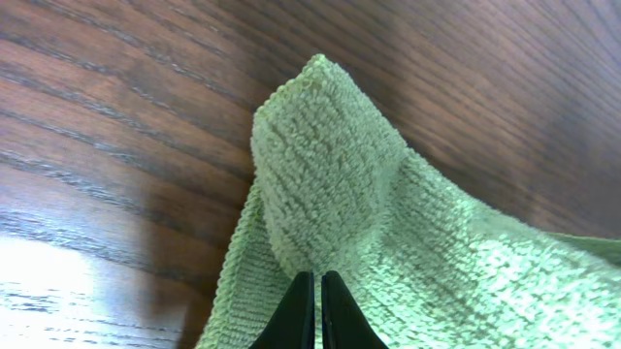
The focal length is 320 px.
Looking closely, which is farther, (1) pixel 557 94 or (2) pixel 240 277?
(1) pixel 557 94

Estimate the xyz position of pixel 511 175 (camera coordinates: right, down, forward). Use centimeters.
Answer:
(10.4, 0.0, 16.4)

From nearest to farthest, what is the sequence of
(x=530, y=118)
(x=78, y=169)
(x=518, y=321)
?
1. (x=78, y=169)
2. (x=518, y=321)
3. (x=530, y=118)

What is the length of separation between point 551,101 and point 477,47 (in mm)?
63

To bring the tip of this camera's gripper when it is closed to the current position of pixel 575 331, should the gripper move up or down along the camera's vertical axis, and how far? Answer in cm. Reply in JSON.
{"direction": "down", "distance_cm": 2.3}

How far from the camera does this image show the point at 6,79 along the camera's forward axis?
3.27 inches

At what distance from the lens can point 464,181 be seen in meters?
0.151

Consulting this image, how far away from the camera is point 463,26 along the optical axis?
0.146 metres

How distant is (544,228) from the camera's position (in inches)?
6.97

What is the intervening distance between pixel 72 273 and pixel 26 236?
0.016 m

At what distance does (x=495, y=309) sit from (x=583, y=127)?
0.143m

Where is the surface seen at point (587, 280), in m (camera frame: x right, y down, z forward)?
(0.102, 0.039, 0.116)

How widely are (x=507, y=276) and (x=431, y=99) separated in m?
0.078

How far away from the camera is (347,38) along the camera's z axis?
0.402 feet

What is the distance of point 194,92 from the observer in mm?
102

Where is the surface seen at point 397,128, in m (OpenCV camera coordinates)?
(0.036, -0.020, 0.134)

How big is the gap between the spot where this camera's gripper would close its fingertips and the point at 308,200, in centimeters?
2.7

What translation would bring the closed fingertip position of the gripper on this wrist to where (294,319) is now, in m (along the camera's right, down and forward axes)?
(-0.003, -0.004, -0.030)

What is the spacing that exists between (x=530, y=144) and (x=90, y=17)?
20.0 centimetres

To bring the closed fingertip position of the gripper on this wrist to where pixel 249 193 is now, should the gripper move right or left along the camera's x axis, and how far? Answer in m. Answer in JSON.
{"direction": "left", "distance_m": 0.021}

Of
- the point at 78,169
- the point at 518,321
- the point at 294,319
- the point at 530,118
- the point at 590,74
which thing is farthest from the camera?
the point at 590,74

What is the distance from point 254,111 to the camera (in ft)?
0.359

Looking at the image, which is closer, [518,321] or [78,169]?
[78,169]

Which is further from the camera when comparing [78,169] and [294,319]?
[78,169]

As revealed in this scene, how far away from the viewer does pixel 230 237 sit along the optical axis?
0.355 feet

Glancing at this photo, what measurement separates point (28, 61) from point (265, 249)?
3.38 inches

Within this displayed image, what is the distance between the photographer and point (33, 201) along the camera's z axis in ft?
0.283
